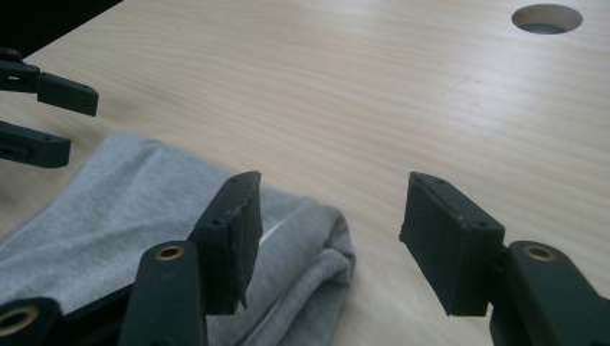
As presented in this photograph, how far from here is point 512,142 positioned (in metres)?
0.197

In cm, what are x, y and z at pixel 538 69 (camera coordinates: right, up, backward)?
(17.5, 7.7, -23.1)

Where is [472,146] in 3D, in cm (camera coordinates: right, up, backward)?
(10.8, 1.7, -20.1)

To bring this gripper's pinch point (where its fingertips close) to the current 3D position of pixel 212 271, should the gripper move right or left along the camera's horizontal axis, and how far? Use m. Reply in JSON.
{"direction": "left", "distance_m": 0.030}

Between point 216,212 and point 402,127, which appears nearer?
point 216,212

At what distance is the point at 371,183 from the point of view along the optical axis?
198mm

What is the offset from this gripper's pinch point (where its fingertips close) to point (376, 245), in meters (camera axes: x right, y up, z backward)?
(0.031, -0.034, -0.060)

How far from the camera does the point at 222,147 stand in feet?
0.794

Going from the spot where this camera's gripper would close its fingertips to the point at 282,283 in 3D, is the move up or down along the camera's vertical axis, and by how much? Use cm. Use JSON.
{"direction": "down", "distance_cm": 3.6}

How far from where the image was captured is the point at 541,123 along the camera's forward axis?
0.662ft

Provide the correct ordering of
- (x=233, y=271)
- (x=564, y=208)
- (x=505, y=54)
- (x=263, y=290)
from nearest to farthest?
(x=233, y=271) < (x=263, y=290) < (x=564, y=208) < (x=505, y=54)

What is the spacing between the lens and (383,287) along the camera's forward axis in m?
0.158

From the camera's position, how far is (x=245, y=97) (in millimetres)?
275

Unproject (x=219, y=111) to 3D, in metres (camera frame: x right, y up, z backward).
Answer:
(-0.073, 0.053, -0.270)

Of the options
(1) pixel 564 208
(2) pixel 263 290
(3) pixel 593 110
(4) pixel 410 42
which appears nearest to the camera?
(2) pixel 263 290

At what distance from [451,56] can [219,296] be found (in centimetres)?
26.5

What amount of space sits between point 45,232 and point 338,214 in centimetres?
16.7

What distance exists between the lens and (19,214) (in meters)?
0.239

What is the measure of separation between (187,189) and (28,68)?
6.84 inches

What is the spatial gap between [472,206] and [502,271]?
0.055 feet

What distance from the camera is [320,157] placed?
218 millimetres

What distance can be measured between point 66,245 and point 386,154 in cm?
19.4

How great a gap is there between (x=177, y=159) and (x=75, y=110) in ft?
0.460

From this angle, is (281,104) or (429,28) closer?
(281,104)

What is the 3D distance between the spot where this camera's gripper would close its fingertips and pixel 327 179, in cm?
9.4

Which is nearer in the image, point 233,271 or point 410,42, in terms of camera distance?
point 233,271

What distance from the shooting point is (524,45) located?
251 mm
